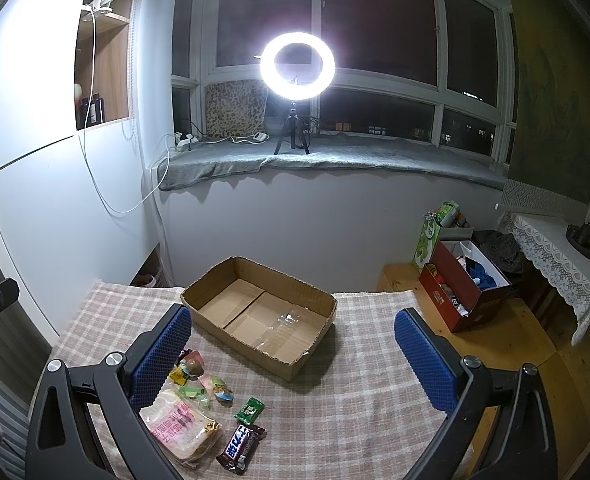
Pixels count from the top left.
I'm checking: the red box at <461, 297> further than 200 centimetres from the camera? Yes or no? no
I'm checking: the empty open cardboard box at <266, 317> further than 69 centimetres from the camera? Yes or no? no
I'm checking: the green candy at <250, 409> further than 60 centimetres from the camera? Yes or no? no
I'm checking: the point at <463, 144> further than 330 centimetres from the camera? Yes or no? no
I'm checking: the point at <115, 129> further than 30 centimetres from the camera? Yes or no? yes
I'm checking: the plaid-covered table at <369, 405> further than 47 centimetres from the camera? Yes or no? no
